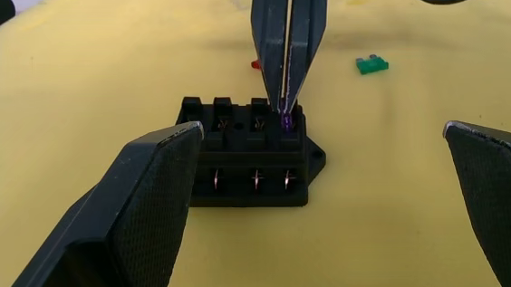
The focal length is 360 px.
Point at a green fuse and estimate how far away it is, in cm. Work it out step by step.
Position in the image: (375, 64)
Opposite edges: (357, 67), (384, 60)
Size in the image = √((384 − 357)² + (67 − 60)²) = 28 px
Real size ≈ 1.9 cm
Distance from the camera = focal length × real size / size in the image = 360 × 1.9 / 28 = 24.4 cm
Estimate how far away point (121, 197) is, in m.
0.061
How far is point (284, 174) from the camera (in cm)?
15.9
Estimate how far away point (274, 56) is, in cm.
15.2
